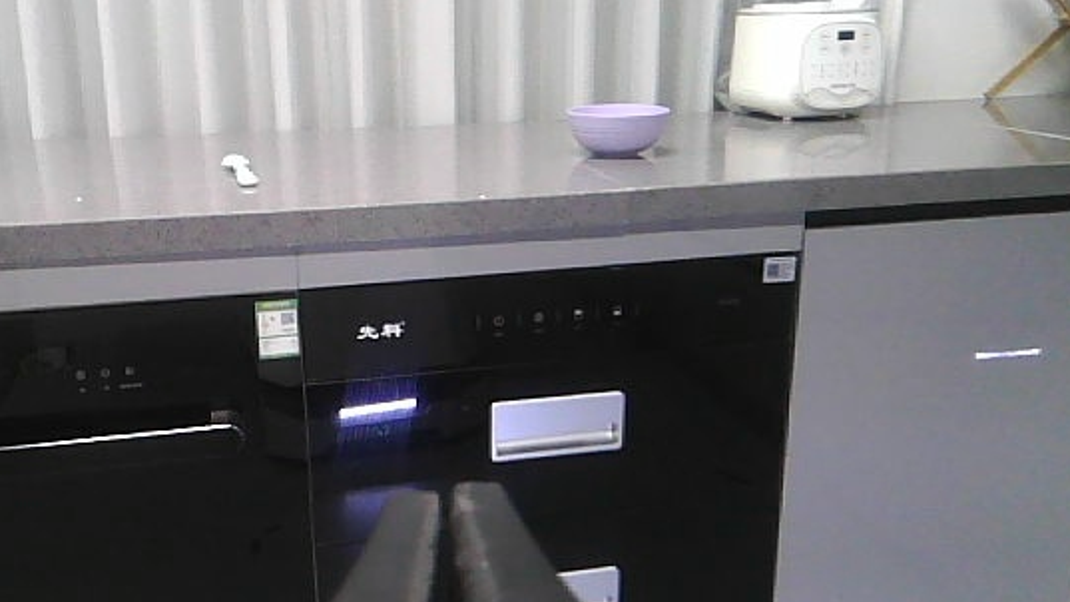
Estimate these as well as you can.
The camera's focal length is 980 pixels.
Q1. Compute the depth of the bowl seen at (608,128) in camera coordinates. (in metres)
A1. 1.284 metres.

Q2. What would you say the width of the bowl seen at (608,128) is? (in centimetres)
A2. 6.7 centimetres.

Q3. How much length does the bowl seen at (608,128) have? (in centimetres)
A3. 11.7 centimetres.

